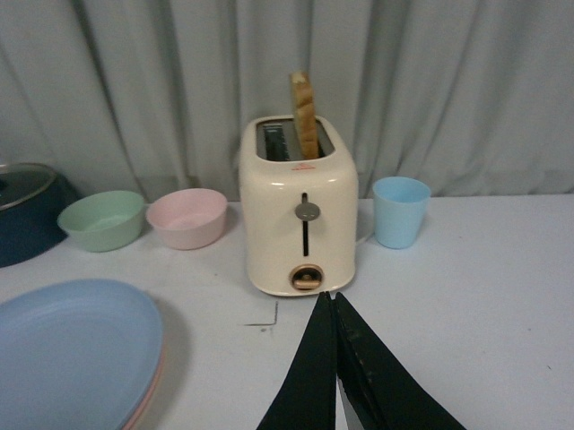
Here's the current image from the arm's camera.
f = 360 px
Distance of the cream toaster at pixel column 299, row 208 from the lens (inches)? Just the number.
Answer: 13.5
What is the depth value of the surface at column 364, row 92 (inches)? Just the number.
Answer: 20.1
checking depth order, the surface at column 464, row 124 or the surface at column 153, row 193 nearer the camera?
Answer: surface at column 464, row 124
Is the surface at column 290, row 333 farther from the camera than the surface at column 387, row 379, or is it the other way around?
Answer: surface at column 290, row 333
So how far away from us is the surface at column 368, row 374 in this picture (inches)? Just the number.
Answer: 2.7
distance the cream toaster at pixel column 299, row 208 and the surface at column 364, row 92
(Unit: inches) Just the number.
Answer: 10.2
